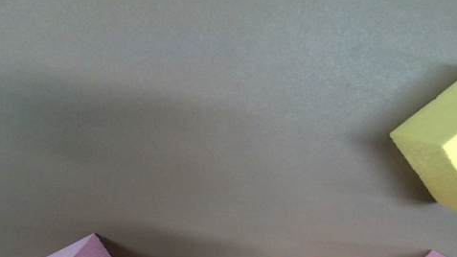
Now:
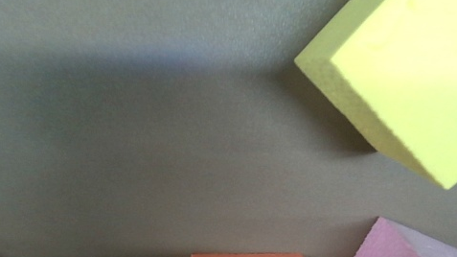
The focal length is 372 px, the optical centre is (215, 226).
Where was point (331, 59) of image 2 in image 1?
[443, 146]
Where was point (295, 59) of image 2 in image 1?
[390, 134]
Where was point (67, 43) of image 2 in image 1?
[235, 103]
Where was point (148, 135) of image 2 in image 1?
[276, 173]
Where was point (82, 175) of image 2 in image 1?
[221, 197]
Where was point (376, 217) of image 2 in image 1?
[429, 250]
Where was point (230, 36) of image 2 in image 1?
[349, 113]
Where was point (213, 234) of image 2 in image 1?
[307, 251]
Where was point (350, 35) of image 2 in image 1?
[456, 134]
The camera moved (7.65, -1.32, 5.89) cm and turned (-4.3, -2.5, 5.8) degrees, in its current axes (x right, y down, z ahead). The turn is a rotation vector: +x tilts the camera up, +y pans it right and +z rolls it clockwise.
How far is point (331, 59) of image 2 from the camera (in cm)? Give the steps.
Match in image 1: (443, 146)
Lens distortion: small
With the camera's turn undone = (443, 146) rotated by (4.3, 2.5, -5.8) degrees = (460, 89)
Shift in x = 460 - 331 = 129 px
Pixels from centre = 460 - 215 = 245 px
Depth = (focal length * move right - pixels from centre * move ahead) / shift = (372 * 7.65 - 245 * 5.89) / 129 = (2845.8 - 1443.05) / 129 = 1402.75 / 129 = 10.9 cm
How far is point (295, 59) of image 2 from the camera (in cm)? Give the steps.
Match in image 1: (390, 134)
Lens distortion: small
With the camera's turn undone = (390, 134) rotated by (4.3, 2.5, -5.8) degrees = (403, 82)
Shift in x = 403 - 295 = 108 px
Pixels from centre = 403 - 215 = 188 px
Depth = (focal length * move right - pixels from centre * move ahead) / shift = (372 * 7.65 - 188 * 5.89) / 108 = (2845.8 - 1107.32) / 108 = 1738.48 / 108 = 16.1 cm
